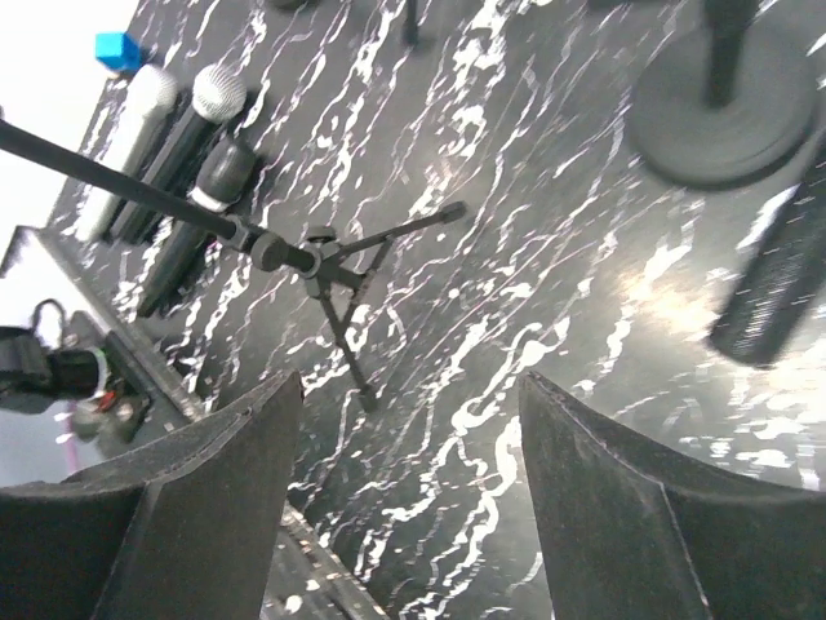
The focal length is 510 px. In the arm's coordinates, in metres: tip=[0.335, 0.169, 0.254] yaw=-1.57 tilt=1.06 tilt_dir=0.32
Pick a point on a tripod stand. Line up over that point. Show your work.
Tripod stand: pixel (316, 261)
Going straight down, the gripper lands at: (578, 376)
Error right in the image ≈ -0.120 m
Error up in the image ≈ 0.068 m
Image right, in the arm's axes = (cos(yaw), sin(yaw)) = (cos(-1.57), sin(-1.57)) = (0.001, -1.000)
Image up, in the arm's axes = (-sin(yaw), cos(yaw)) = (1.000, 0.001)
Move = error right × image right + error up × image up = -0.120 × (0.001, -1.000) + 0.068 × (1.000, 0.001) = (0.068, 0.120) m
Target = tip + move = (0.335, 0.169) + (0.068, 0.120) = (0.403, 0.289) m
Distance to move = √(0.068² + 0.120²) = 0.138 m
Lined up before moving (within 0.02 m)? 0.138 ≥ 0.02, so no
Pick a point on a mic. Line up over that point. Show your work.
Mic: pixel (227, 167)
Going straight down, the gripper lands at: (578, 376)
Error right in the image ≈ -0.322 m
Error up in the image ≈ 0.204 m
Image right, in the arm's axes = (cos(yaw), sin(yaw)) = (cos(-1.57), sin(-1.57)) = (0.001, -1.000)
Image up, in the arm's axes = (-sin(yaw), cos(yaw)) = (1.000, 0.001)
Move = error right × image right + error up × image up = -0.322 × (0.001, -1.000) + 0.204 × (1.000, 0.001) = (0.204, 0.322) m
Target = tip + move = (0.335, 0.169) + (0.204, 0.322) = (0.539, 0.491) m
Distance to move = √(0.204² + 0.322²) = 0.381 m
Lined up before moving (within 0.02 m)? 0.381 ≥ 0.02, so no
